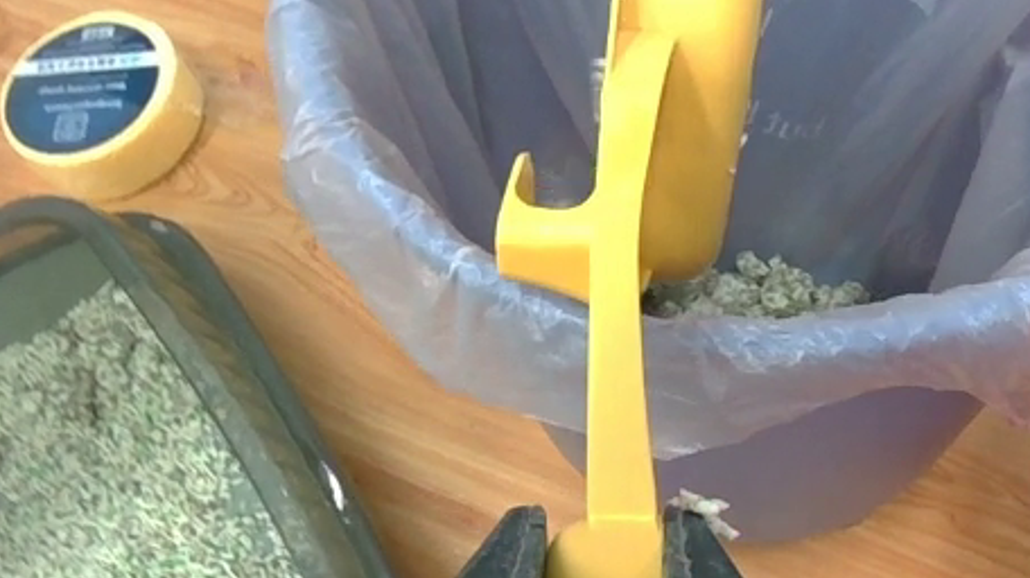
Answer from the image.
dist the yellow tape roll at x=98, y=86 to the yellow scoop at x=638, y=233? 50.0 cm
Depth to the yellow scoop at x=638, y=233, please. 17.4 cm
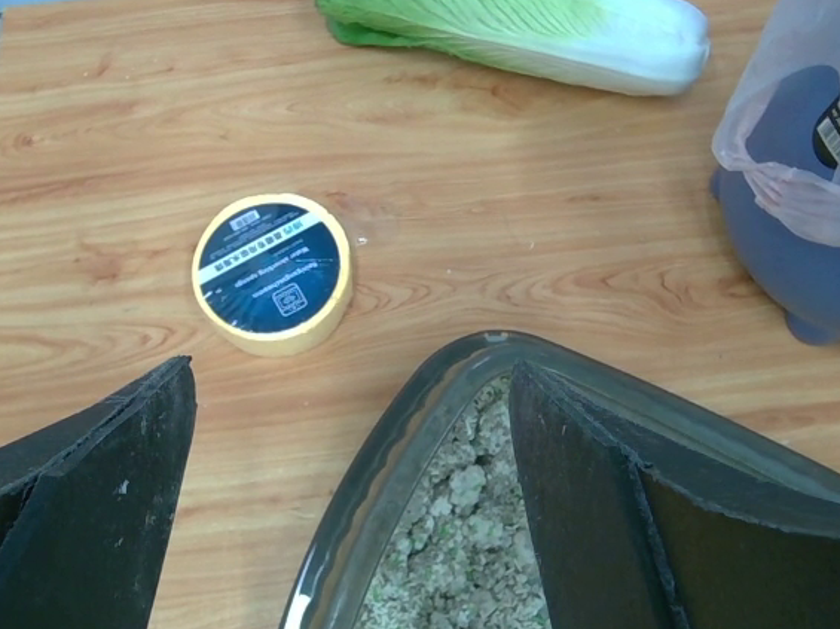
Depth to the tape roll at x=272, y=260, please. 42.8 cm
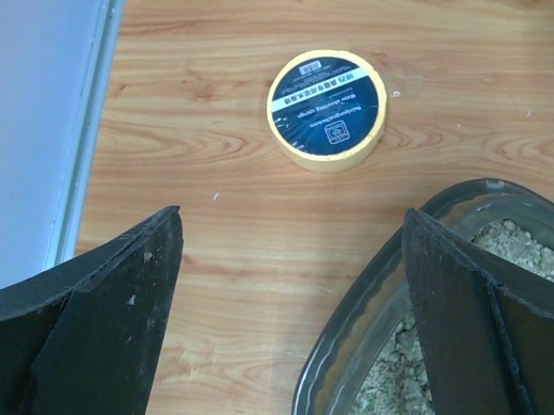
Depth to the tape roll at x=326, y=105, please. 40.7 cm
